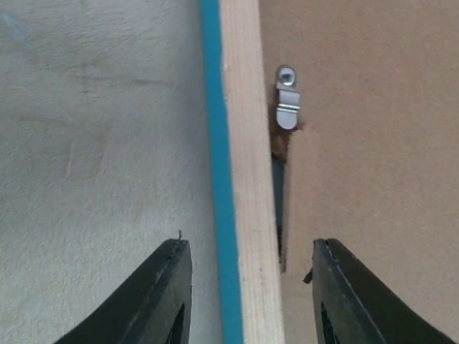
Operator: Hey, is the wood rail @ column 235, row 77 within 2.7 centimetres of your fingertips right now?
[a] Yes [b] No
Robot: b
Operator: State the lateral offset of the small metal clip @ column 286, row 101 with respect to the gripper tips.
Robot: right: 1.3 centimetres
